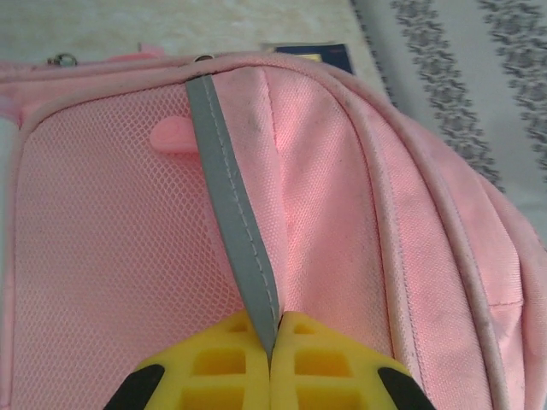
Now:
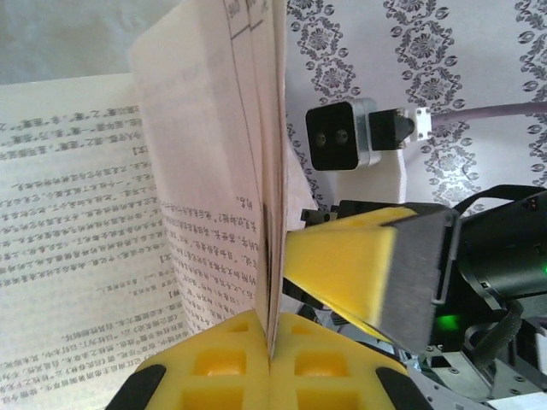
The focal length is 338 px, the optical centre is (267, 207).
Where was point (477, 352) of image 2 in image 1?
out of view
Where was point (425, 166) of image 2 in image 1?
out of view
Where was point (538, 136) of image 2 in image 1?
out of view
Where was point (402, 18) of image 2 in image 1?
[531, 106]
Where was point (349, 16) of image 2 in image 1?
[484, 107]
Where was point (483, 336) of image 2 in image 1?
out of view
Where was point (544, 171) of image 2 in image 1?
out of view
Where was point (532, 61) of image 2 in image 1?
out of view
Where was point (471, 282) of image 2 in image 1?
out of view
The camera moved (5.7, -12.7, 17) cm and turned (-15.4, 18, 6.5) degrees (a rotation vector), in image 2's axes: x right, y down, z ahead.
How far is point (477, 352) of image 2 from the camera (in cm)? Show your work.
Match in image 1: out of view, so can't triangulate
Estimated depth ≈ 22.9 cm
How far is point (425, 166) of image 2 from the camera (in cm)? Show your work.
Match in image 1: out of view, so can't triangulate
Estimated depth ≈ 53.5 cm
